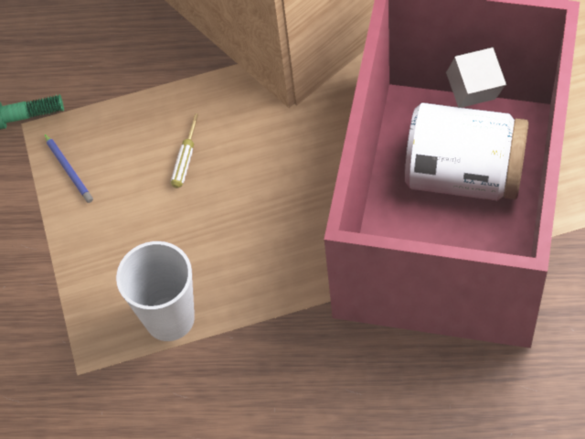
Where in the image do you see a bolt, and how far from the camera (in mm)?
(29, 109), 1476 mm

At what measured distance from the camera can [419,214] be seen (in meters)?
1.40

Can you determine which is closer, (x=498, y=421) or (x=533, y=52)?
(x=498, y=421)

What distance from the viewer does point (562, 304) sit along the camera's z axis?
52.78 inches

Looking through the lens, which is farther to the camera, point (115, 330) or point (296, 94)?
point (296, 94)

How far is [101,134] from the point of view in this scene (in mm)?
1478

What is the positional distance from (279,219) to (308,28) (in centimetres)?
20.2

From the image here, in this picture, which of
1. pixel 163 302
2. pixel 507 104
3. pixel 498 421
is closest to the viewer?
pixel 498 421

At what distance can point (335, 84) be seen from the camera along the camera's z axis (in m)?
1.49

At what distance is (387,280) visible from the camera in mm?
1250

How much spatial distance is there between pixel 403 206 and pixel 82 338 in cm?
36.0

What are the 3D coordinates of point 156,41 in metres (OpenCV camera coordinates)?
(-0.156, -0.205, 1.535)

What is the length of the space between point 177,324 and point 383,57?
34.7cm

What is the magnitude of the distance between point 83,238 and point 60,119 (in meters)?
0.16

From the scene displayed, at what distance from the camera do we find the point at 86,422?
4.315ft

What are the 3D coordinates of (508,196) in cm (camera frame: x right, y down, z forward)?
(22.0, -2.4, 135.8)

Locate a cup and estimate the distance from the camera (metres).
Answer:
(158, 285), 1.350 metres

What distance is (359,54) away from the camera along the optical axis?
1506 mm

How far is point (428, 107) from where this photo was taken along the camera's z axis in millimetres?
1364
